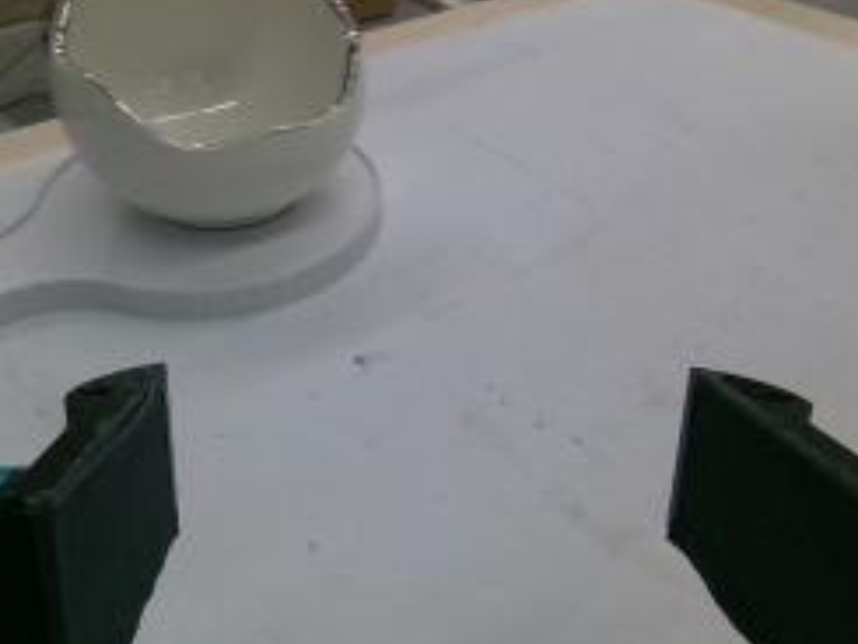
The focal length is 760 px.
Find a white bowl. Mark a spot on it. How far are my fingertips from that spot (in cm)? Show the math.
Where the fingertips would meet: at (415, 428), depth ≈ 11.4 cm
White bowl: at (208, 92), depth ≈ 37.5 cm
Forward = object depth - fingertip depth = 37.5 - 11.4 = 26.1 cm
Right of the fingertips ≈ -8.0 cm
Down from the fingertips ≈ -14.9 cm
Straight-line distance = √(forward² + right² + down²) = √(26.1² + (-8.0)² + (-14.9)²) = 31.1 cm
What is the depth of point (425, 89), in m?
0.491
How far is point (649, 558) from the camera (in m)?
0.240
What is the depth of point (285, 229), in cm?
35.1
